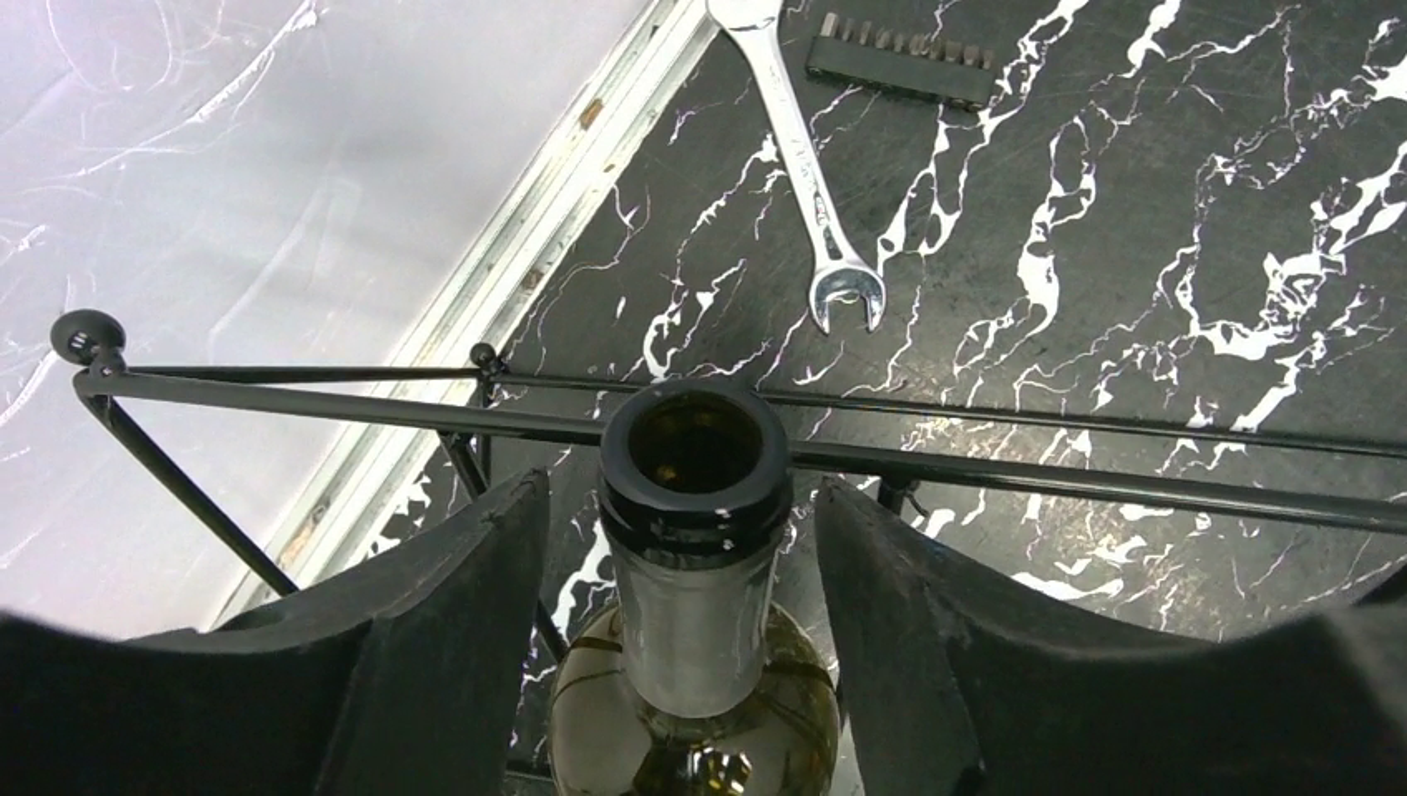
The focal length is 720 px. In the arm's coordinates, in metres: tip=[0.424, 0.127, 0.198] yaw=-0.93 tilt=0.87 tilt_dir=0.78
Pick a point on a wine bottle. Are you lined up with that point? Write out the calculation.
Wine bottle: pixel (696, 712)
Where the gripper would land if it went straight down: (679, 490)
Offset right in the image ≈ 0.004 m
Offset up in the image ≈ -0.043 m
Image right, in the arm's axes = (cos(yaw), sin(yaw)) = (cos(-0.93), sin(-0.93)) = (0.598, -0.802)
Image up, in the arm's axes = (-sin(yaw), cos(yaw)) = (0.802, 0.598)
Move = offset right · image right + offset up · image up = 0.004 · (0.598, -0.802) + (-0.043) · (0.802, 0.598) = (-0.032, -0.029) m
New position = tip + move = (0.424, 0.127) + (-0.032, -0.029) = (0.392, 0.098) m
Distance to move = √((-0.032)² + (-0.029)²) = 0.043 m
Lined up (within 0.02 m)? 0.043 ≥ 0.02, so no
